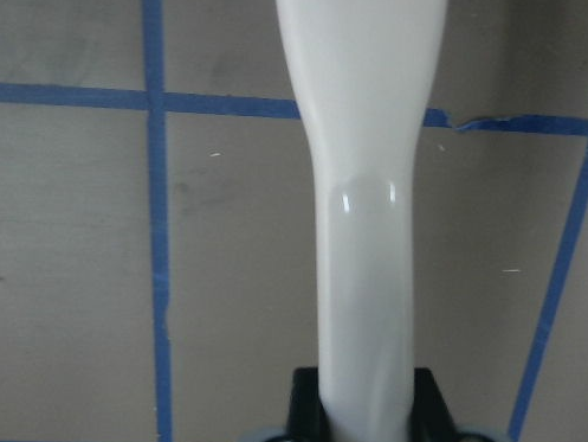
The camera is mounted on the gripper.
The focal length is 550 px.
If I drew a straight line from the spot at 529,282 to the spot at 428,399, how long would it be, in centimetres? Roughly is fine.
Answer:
22 centimetres
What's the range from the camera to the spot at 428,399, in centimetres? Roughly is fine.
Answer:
14 centimetres
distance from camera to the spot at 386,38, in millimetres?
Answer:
125 millimetres
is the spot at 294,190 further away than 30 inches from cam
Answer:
no
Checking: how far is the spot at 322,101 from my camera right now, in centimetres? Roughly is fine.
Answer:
13 centimetres
